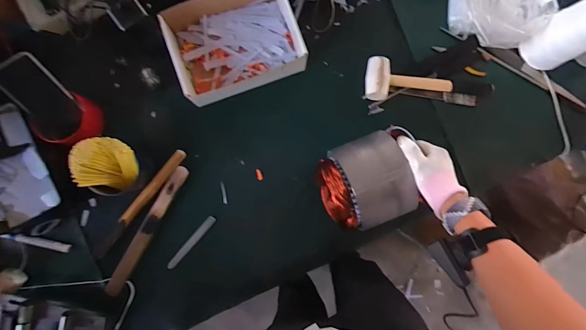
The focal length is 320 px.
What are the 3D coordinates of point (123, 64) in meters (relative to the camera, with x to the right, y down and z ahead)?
(-0.348, -0.207, 0.664)

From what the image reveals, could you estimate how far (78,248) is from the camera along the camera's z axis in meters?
0.656

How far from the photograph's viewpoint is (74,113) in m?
0.712

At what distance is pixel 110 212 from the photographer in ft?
2.092

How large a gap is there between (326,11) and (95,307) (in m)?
0.766

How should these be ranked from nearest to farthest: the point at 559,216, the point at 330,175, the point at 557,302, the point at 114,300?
the point at 557,302 < the point at 330,175 < the point at 114,300 < the point at 559,216

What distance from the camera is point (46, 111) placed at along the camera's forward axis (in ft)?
2.071

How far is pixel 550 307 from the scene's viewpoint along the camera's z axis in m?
0.350

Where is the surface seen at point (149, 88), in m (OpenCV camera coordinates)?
(-0.289, -0.155, 0.651)

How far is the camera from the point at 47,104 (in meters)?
0.626

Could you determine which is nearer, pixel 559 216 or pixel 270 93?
pixel 270 93

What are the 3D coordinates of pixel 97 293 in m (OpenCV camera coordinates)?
(-0.389, 0.256, 0.645)

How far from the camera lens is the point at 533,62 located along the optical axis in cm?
68.5

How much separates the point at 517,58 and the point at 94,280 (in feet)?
3.240

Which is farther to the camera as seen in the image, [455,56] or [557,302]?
[455,56]

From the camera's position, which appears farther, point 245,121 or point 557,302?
point 245,121

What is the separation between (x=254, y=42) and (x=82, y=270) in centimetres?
57.5

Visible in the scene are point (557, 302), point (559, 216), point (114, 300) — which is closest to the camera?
point (557, 302)

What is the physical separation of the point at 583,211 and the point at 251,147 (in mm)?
1068

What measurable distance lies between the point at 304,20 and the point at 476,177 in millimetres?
510

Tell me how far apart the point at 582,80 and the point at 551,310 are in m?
0.606

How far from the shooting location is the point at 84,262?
0.649 meters

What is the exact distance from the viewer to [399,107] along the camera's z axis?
0.688 meters
